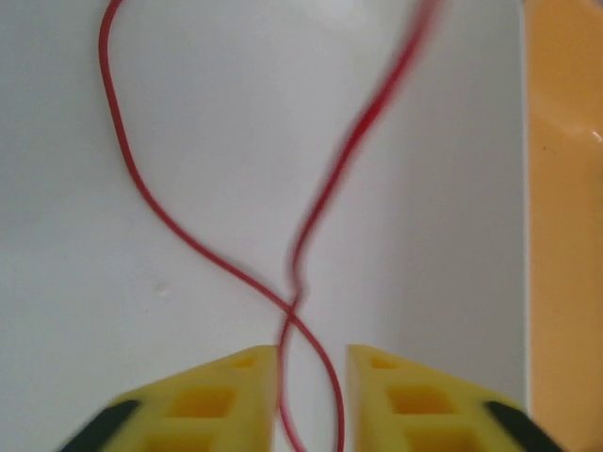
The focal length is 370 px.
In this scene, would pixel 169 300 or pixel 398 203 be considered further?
pixel 398 203

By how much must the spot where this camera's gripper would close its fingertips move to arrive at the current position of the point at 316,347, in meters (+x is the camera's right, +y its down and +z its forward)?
(0.003, 0.023, 0.084)

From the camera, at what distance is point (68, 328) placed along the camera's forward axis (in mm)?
132

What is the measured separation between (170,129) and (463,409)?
0.476 feet

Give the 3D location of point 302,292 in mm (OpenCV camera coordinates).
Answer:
(-2, 31, 177)

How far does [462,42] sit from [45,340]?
22.2cm

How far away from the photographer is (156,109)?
6.05 inches

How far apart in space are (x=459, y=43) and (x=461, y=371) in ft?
0.518

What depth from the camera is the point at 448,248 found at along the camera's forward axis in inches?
6.89

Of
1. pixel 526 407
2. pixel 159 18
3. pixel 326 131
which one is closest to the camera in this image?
pixel 526 407

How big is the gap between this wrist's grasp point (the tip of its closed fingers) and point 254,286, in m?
0.074

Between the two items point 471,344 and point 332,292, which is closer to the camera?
point 471,344

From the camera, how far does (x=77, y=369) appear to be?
0.433ft

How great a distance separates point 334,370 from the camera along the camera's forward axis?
0.588 feet

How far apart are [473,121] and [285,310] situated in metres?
0.126

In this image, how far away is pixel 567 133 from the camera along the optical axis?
1.015 ft

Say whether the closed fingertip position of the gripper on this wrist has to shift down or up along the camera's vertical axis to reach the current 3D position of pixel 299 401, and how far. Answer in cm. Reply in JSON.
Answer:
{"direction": "down", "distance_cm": 4.6}

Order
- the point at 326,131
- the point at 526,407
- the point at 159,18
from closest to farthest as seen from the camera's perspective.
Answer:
the point at 526,407, the point at 159,18, the point at 326,131

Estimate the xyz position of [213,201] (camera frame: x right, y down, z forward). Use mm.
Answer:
(-40, -11, 161)

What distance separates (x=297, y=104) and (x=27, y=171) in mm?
118

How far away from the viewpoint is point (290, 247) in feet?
0.580

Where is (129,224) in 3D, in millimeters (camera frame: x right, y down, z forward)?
(-69, -1, 145)

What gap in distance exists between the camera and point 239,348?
16.0 cm

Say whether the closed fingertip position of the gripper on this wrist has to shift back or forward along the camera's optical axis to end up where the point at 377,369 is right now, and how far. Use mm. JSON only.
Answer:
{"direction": "back", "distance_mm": 17}

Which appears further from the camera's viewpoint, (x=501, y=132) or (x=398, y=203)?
(x=398, y=203)

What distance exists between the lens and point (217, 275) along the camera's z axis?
159mm

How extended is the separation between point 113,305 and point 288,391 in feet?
0.278
